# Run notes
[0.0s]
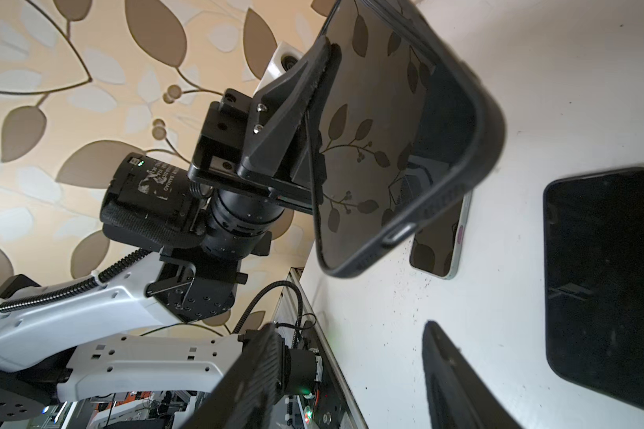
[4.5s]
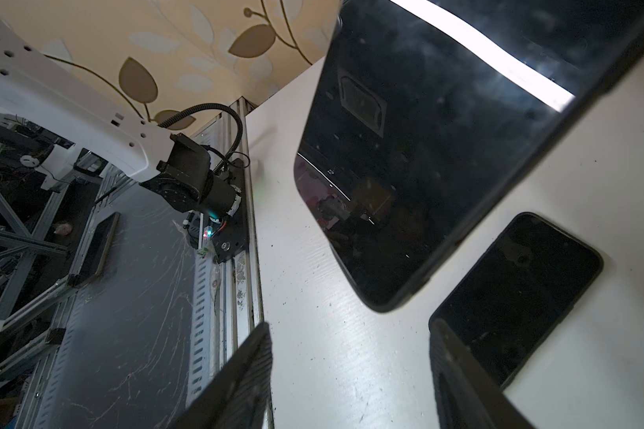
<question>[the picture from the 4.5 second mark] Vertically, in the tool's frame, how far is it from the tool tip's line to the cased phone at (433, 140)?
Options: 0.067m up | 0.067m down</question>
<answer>0.067m up</answer>
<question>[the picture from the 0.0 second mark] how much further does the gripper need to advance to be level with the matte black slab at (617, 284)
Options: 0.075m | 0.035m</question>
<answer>0.075m</answer>
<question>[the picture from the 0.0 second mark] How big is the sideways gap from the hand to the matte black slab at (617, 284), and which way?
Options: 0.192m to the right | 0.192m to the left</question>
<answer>0.192m to the right</answer>
